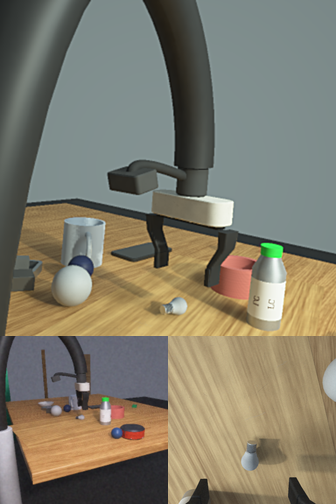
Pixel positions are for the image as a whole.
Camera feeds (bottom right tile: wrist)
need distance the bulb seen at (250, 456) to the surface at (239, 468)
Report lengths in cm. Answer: 4.1
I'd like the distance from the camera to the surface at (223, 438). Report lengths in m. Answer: 0.196
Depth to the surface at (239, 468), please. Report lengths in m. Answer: 0.210
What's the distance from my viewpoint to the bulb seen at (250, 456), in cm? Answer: 18.2
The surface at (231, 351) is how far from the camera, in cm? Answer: 16.6
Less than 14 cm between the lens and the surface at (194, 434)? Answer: Nope
